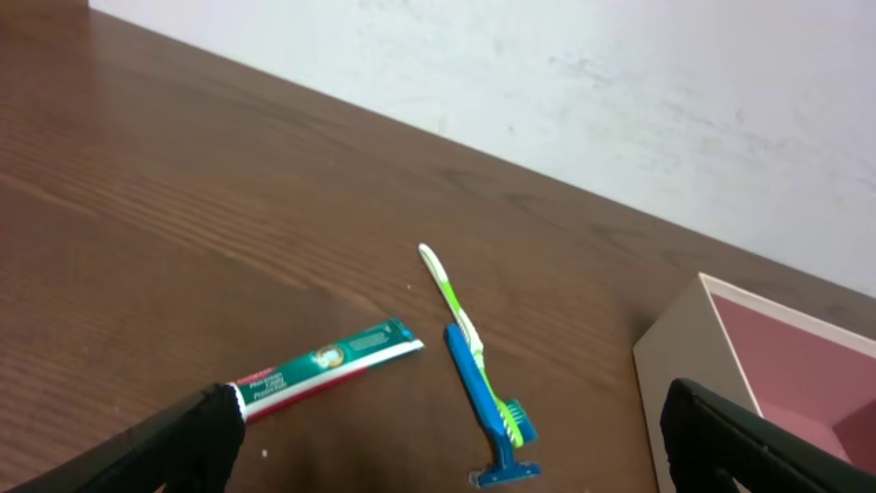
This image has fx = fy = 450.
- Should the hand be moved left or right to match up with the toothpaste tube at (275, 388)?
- That's left.
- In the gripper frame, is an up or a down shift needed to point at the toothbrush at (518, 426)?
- In the gripper's frame, the vertical direction toward the toothbrush at (518, 426) is down.
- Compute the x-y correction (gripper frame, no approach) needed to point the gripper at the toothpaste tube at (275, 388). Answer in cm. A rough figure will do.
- It's 9 cm to the left and 10 cm down.
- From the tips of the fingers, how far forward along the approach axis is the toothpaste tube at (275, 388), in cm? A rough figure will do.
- Around 11 cm forward.
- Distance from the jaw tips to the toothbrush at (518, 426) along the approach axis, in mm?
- The toothbrush at (518, 426) is 126 mm ahead.
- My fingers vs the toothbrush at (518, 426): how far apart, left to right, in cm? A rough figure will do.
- 5 cm to the right, roughly.
